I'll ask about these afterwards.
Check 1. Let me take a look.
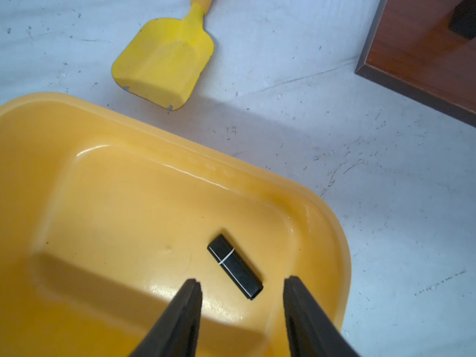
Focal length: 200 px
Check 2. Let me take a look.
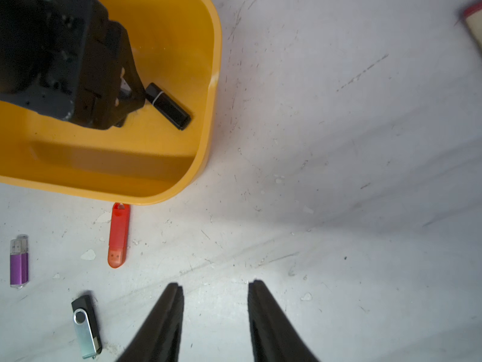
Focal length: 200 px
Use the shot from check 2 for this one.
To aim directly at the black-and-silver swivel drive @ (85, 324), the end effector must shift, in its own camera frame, down.
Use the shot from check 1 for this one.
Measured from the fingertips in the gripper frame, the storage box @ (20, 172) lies 17 cm left, 2 cm up and 7 cm forward.
